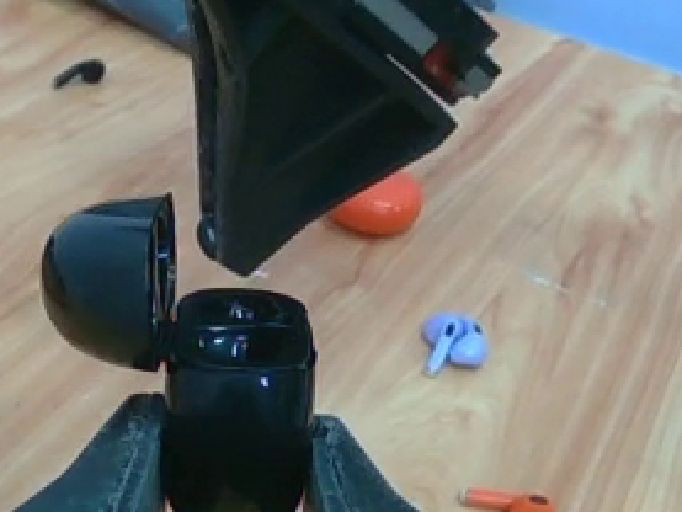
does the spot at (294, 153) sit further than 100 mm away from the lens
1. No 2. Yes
2

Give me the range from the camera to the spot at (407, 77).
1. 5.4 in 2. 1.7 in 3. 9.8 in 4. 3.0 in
3

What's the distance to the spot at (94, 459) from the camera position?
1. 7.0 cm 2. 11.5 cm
2

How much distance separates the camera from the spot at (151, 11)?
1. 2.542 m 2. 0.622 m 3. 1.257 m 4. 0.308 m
2

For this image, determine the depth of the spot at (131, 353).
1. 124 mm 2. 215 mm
1

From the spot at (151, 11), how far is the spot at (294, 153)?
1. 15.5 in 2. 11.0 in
1

